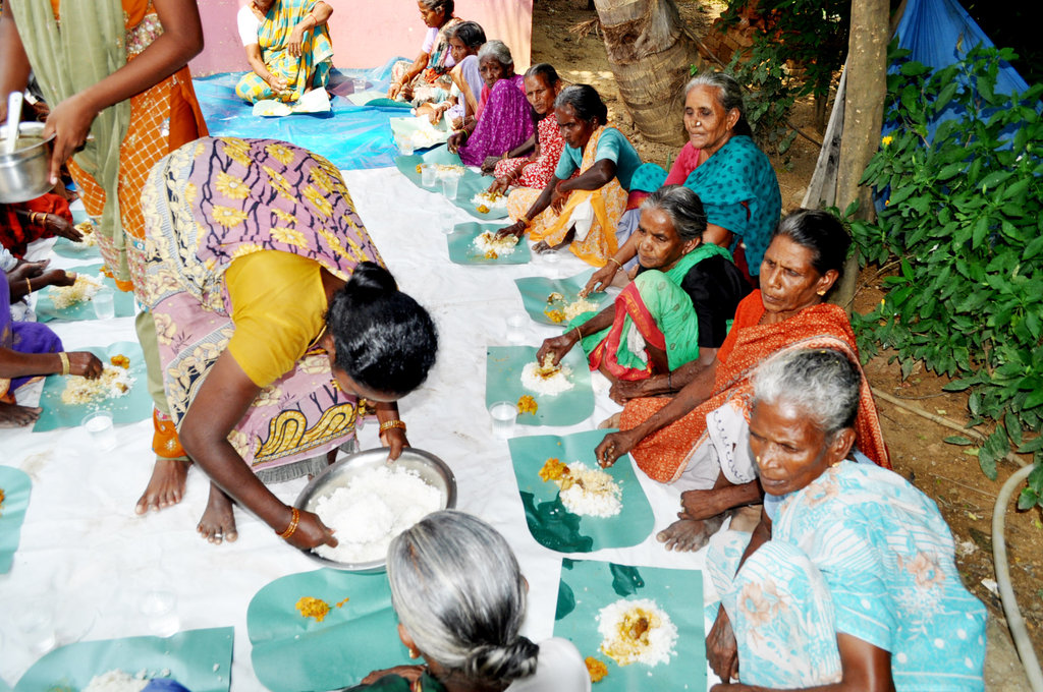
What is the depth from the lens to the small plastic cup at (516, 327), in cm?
257.3
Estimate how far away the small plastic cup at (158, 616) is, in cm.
164.0
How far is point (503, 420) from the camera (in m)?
2.147
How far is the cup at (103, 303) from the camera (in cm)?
265.6
